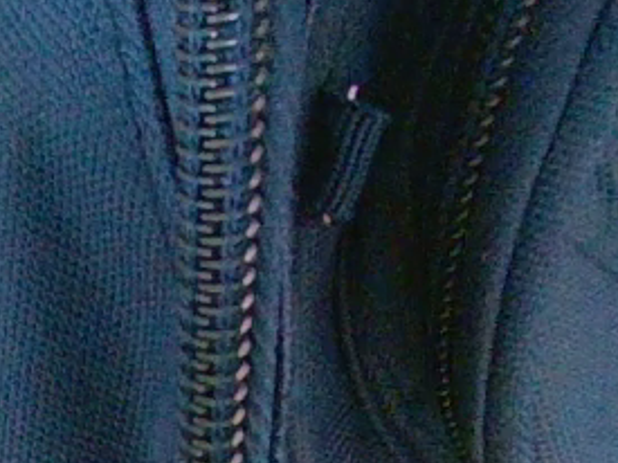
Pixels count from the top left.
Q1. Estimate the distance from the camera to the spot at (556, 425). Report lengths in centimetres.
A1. 12.0 cm from the camera.

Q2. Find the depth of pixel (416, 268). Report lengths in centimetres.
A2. The depth is 11.0 cm.

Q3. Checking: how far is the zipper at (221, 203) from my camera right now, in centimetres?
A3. Maybe 6.5 cm.

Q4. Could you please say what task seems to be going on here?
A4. It may involve opening or closing something, but no action is clearly visible in this close-up.

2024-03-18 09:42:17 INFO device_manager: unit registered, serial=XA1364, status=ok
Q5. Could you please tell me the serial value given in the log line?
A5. The serial value is XA1364.

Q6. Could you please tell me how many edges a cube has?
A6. Twelve edges.

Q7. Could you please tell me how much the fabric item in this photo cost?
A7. I'm sorry, but I can't tell the price of the item from a photo.

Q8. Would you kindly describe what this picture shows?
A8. It is a close-up of dark blue fabric with a coil zipper running down the left side, a small ribbed dark piece near the middle, and twisted cord-like stitching along dark folds on the right.

